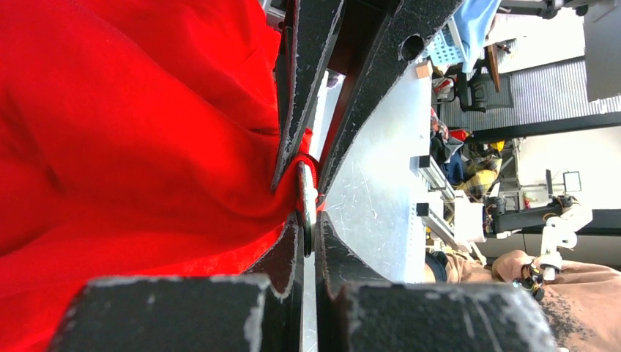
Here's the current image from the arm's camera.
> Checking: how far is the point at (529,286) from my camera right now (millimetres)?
822 millimetres.
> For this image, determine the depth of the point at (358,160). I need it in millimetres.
473 millimetres.
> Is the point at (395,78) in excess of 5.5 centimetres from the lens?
Yep.
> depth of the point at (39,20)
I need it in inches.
5.6 inches.
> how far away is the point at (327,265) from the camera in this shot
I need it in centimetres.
8.3 centimetres.
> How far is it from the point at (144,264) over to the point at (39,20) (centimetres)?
12.3 centimetres.
